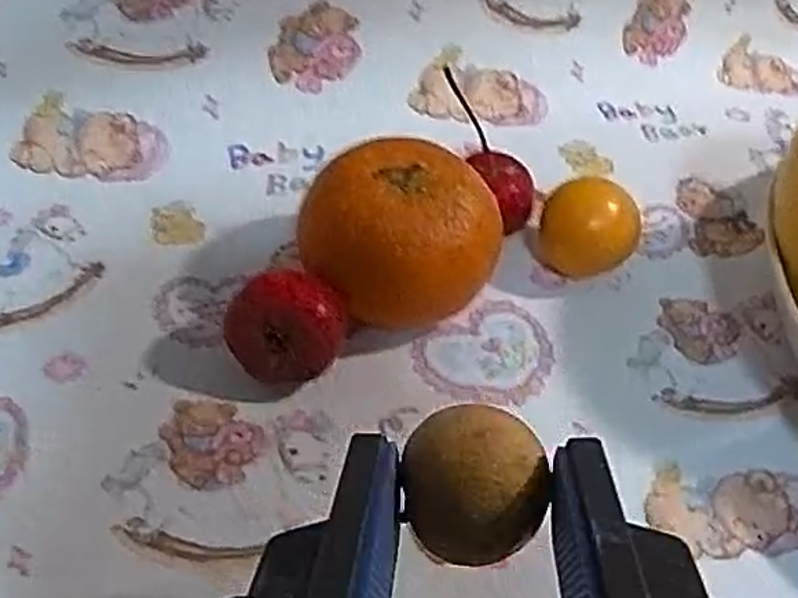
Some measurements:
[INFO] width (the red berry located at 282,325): 2.7 centimetres.
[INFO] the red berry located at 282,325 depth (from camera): 18.5 centimetres.
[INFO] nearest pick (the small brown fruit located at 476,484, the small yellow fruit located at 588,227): The small brown fruit.
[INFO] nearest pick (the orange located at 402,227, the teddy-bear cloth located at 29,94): The orange.
